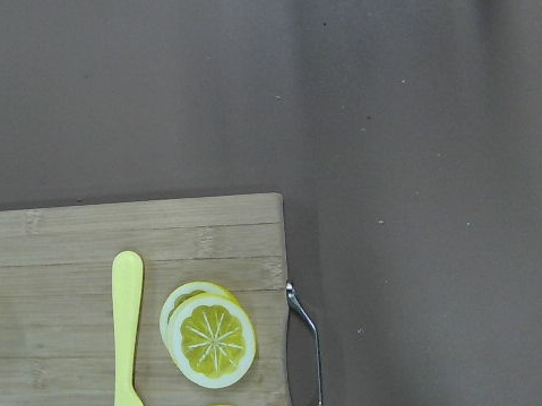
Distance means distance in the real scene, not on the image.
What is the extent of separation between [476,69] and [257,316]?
220 millimetres

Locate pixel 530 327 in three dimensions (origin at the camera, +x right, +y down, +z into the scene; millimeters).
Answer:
(166, 80, 342)

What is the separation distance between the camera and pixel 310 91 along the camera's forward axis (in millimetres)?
366

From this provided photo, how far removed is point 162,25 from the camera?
0.386 metres

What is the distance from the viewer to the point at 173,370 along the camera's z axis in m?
0.365

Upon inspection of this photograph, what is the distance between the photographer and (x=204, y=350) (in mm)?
345

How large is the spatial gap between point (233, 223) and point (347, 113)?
11.0cm

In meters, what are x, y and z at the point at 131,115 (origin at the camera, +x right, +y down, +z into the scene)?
(-0.105, -0.066, 0.390)

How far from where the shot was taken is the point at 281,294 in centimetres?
35.3

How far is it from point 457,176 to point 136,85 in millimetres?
240

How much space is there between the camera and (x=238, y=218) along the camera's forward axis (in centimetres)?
35.8

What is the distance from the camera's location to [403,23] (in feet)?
1.164

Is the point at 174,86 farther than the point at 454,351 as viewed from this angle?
Yes

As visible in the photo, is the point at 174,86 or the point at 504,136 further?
the point at 174,86

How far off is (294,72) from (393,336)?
0.194 meters

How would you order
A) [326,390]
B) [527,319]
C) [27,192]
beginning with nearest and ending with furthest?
[527,319], [326,390], [27,192]

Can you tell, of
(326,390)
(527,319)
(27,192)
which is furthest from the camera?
(27,192)

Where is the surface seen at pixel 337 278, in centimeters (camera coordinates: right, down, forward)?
(4.6, 5.2, 36.3)

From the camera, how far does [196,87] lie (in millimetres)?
381

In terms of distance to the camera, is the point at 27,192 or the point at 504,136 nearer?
the point at 504,136

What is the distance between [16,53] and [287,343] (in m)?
0.308

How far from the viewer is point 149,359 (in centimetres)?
36.8
